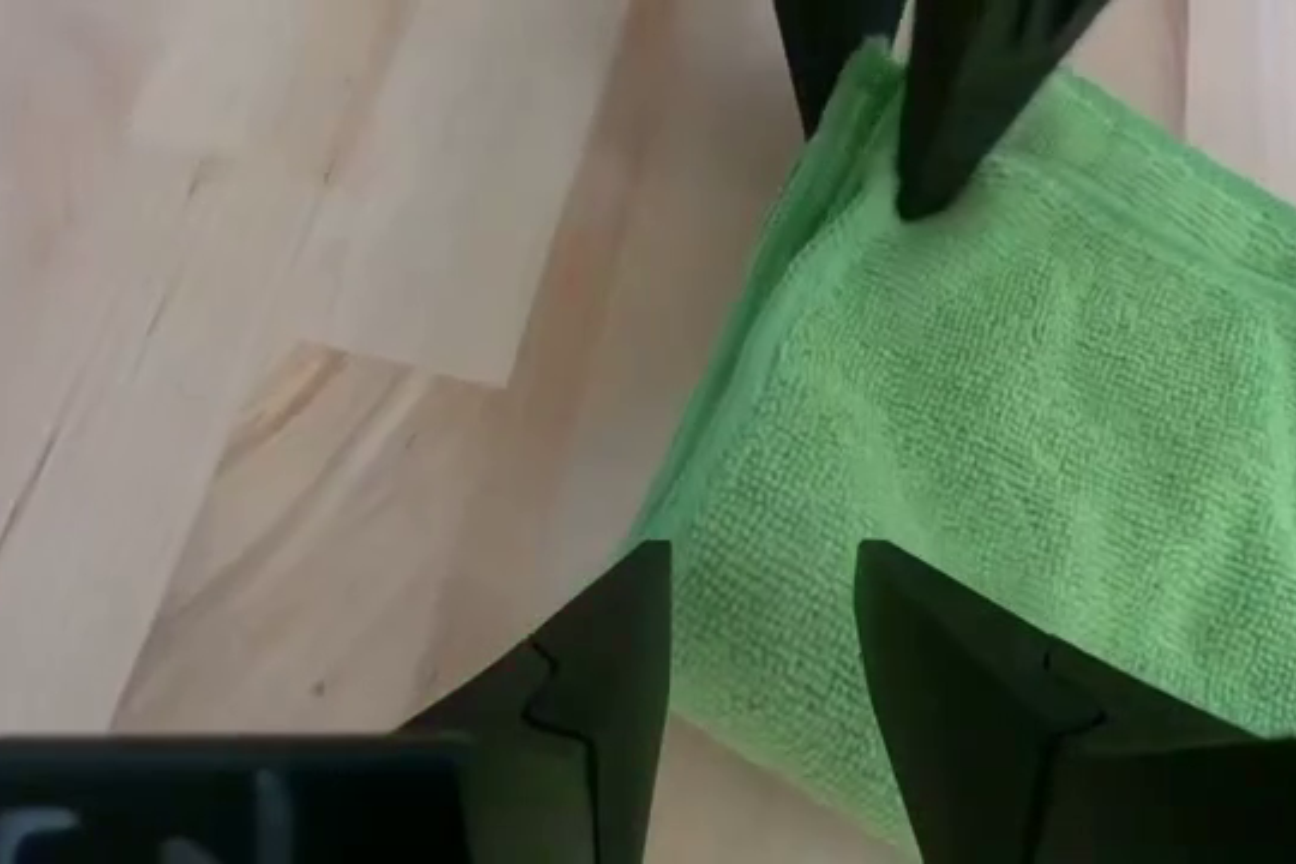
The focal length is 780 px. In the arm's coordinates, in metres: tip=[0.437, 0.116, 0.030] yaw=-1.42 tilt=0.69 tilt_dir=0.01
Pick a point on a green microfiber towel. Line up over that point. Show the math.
Green microfiber towel: pixel (1100, 385)
Spot straight below the gripper: (751, 592)
Gap right in the picture ≈ 0.073 m
Gap up in the picture ≈ 0.042 m
Picture right, in the arm's axes = (cos(yaw), sin(yaw)) = (cos(-1.42), sin(-1.42)) = (0.150, -0.989)
Picture up, in the arm's axes = (-sin(yaw), cos(yaw)) = (0.989, 0.150)
Move = gap right × picture right + gap up × picture up = 0.073 × (0.150, -0.989) + 0.042 × (0.989, 0.150) = (0.052, -0.066) m
Target = tip + move = (0.437, 0.116) + (0.052, -0.066) = (0.489, 0.050) m
Distance to move = √(0.052² + (-0.066)²) = 0.084 m
Lined up before moving (within 0.02 m)? 0.084 ≥ 0.02, so no
